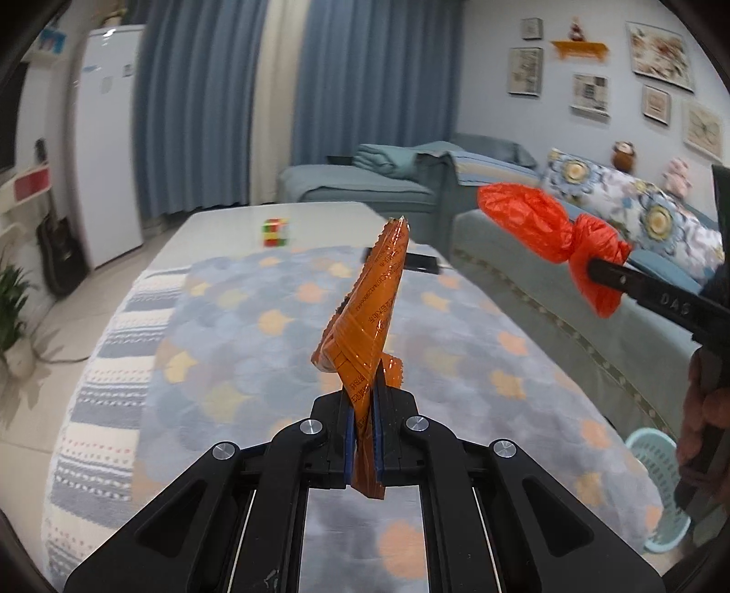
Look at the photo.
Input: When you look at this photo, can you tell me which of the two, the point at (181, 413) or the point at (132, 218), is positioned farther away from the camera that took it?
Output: the point at (132, 218)
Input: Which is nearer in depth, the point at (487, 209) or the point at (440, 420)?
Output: the point at (487, 209)
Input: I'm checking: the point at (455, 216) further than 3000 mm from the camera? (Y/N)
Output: N
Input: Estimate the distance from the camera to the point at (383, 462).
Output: 62 mm
